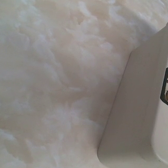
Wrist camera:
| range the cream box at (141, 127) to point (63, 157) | 3.2 inches. |
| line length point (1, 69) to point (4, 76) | 0.3 inches. |
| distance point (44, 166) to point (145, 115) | 4.0 inches. |
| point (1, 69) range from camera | 8.0 inches. |
